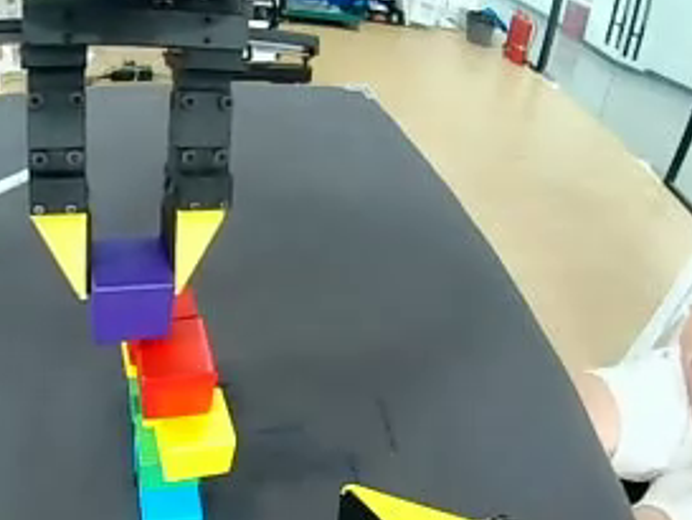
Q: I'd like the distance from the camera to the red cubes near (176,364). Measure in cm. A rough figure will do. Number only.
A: 20
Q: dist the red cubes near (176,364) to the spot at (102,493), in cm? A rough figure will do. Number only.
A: 12
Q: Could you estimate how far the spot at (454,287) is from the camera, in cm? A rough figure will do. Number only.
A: 47
